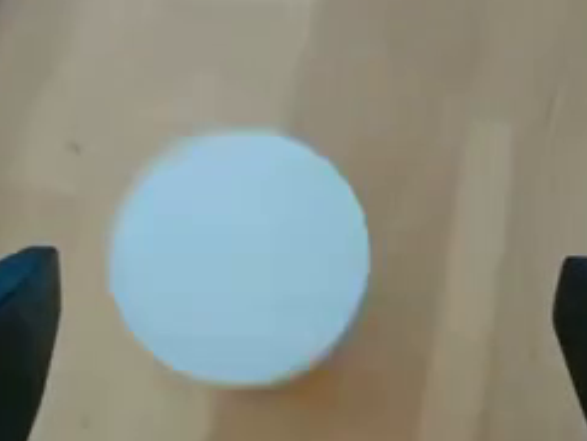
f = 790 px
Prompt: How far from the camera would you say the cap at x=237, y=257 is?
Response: 133 millimeters.

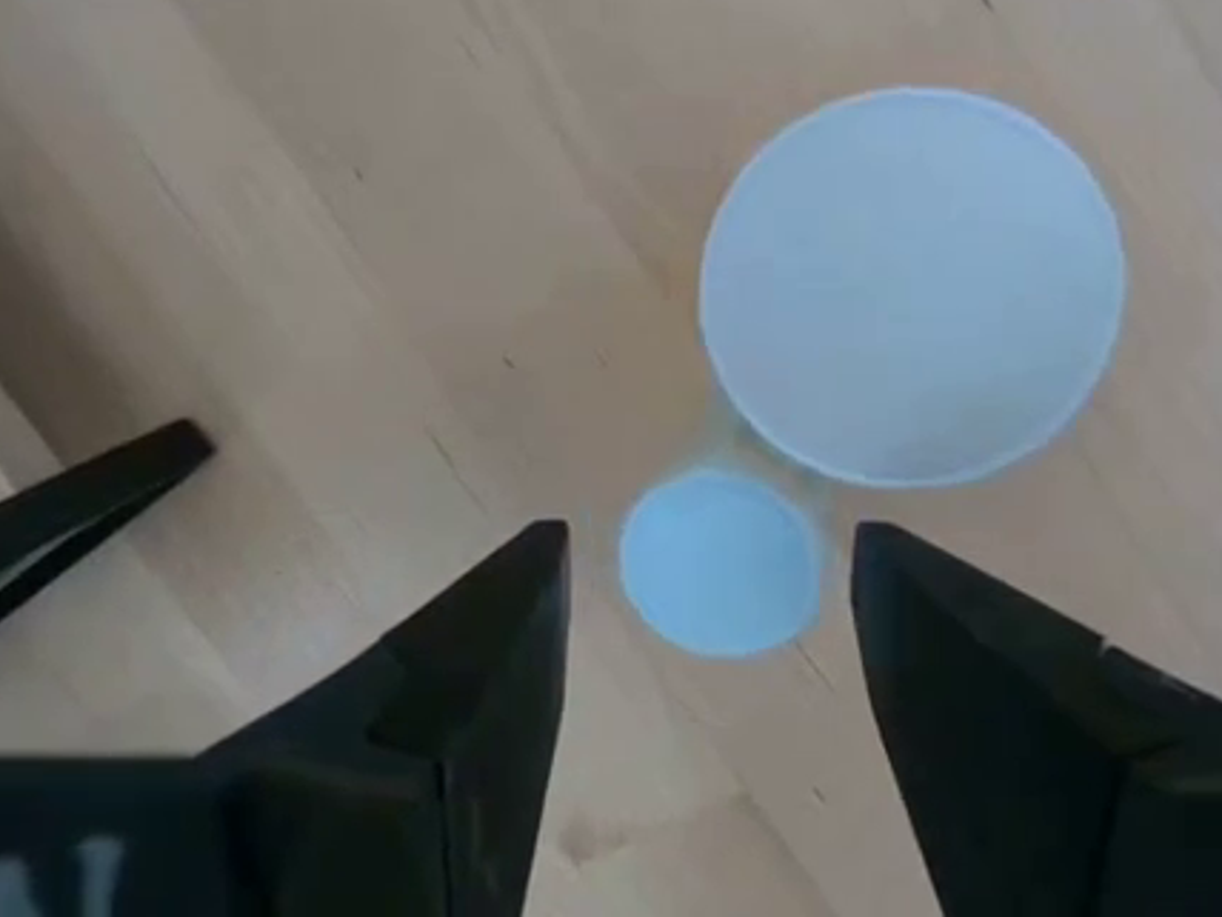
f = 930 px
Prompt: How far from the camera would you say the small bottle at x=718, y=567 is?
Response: 119 millimeters.

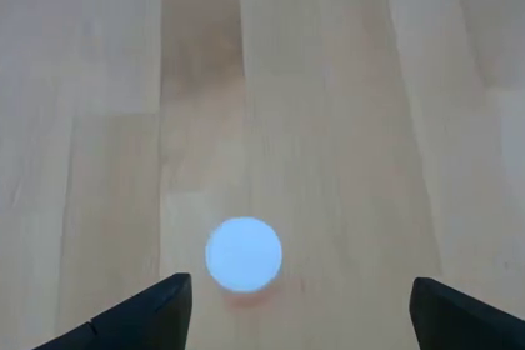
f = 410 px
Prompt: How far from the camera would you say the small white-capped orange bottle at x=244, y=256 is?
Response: 137 millimeters.

